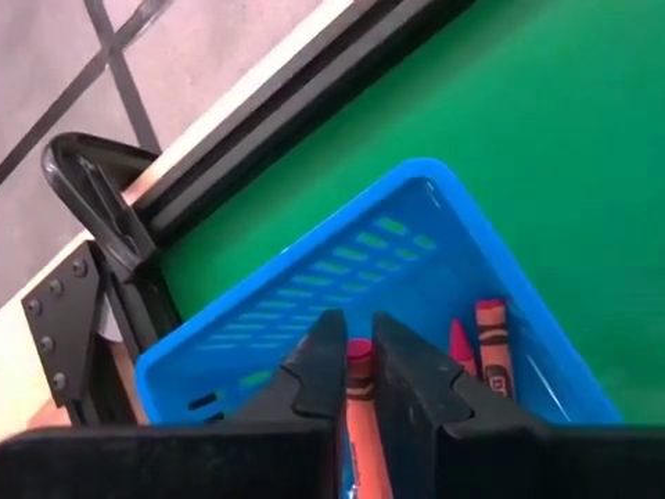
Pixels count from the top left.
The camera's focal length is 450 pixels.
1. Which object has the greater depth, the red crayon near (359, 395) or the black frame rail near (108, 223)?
the black frame rail
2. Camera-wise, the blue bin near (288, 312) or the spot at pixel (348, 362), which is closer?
the spot at pixel (348, 362)
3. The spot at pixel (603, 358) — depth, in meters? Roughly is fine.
0.13m
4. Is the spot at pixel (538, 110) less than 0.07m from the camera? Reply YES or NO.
NO
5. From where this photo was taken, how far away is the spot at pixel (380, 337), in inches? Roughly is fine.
4in
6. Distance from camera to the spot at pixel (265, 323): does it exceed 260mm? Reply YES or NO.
NO
